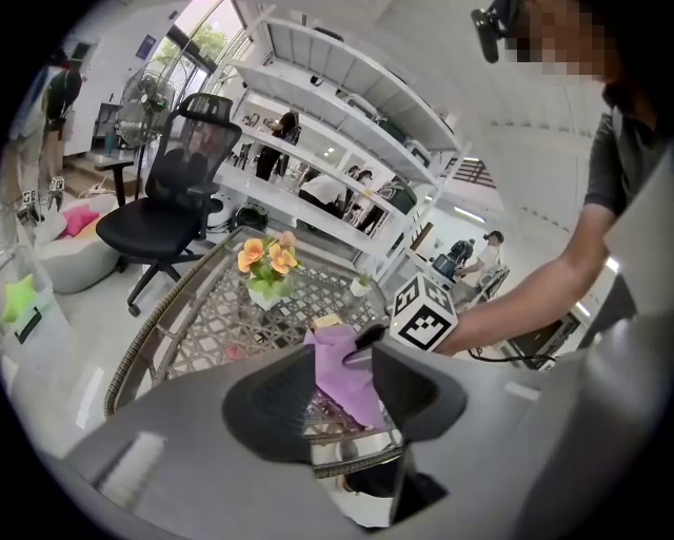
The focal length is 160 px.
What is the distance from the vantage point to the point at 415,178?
144.6 cm

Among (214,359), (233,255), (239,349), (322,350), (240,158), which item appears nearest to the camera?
(214,359)

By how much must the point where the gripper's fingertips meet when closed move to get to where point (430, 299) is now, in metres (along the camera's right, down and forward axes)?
(0.100, -0.016, 0.064)

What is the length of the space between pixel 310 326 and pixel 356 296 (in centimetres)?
25.3

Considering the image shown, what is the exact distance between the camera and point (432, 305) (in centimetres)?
17.1

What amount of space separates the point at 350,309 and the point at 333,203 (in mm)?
1730

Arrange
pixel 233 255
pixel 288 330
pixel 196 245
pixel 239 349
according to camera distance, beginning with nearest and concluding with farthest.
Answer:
pixel 239 349, pixel 288 330, pixel 233 255, pixel 196 245

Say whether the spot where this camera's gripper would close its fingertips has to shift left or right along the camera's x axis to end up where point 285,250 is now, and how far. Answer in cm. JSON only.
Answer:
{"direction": "left", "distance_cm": 11.0}

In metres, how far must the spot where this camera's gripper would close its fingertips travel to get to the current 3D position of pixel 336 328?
0.228

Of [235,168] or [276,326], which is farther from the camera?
[235,168]

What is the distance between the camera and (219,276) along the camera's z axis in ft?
1.039

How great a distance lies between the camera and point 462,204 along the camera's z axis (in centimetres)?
414.2

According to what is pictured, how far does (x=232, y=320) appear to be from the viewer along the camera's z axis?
25.9 centimetres

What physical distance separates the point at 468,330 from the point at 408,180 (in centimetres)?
198.7

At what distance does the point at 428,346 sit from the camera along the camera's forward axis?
0.585 ft

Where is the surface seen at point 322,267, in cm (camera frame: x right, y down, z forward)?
(-7.0, -0.4, 61.8)

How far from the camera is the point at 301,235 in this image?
1.887m

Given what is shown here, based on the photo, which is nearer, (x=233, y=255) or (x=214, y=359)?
(x=214, y=359)

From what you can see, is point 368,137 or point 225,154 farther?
point 368,137

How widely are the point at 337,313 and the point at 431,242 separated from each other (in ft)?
17.346

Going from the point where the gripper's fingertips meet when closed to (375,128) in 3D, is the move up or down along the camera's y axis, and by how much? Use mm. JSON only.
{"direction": "up", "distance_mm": 1029}

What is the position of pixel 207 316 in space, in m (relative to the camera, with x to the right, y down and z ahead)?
(-0.241, 0.089, 0.232)

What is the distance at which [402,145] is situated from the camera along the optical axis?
113.6cm

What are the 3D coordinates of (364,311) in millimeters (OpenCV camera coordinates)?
(83, 148, 525)

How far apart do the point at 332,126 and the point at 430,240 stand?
4663 millimetres

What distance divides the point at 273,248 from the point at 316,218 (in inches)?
43.73

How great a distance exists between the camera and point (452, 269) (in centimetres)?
177.4
